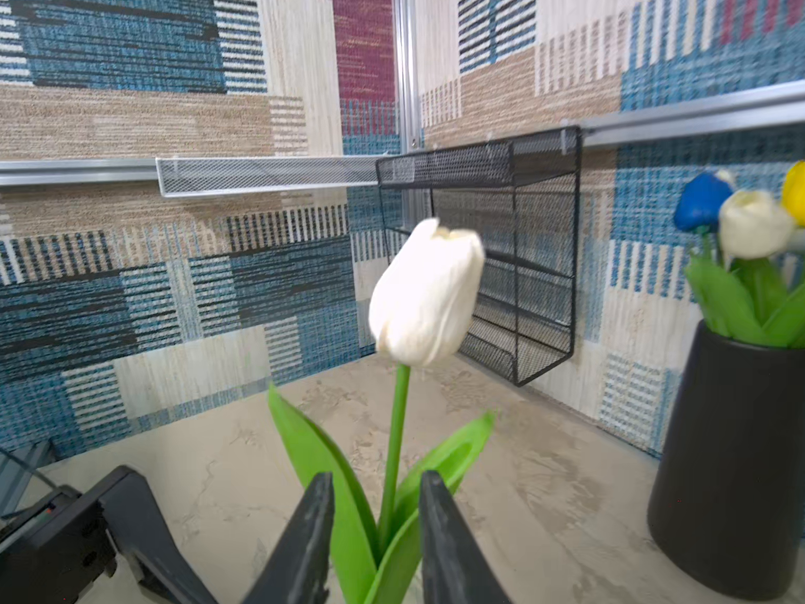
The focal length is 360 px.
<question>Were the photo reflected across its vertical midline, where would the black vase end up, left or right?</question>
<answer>left</answer>
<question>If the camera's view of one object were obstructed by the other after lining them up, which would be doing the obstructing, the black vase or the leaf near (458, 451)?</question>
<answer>the leaf</answer>
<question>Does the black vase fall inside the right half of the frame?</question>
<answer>yes</answer>
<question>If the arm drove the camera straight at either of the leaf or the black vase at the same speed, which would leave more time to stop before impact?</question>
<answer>the black vase</answer>
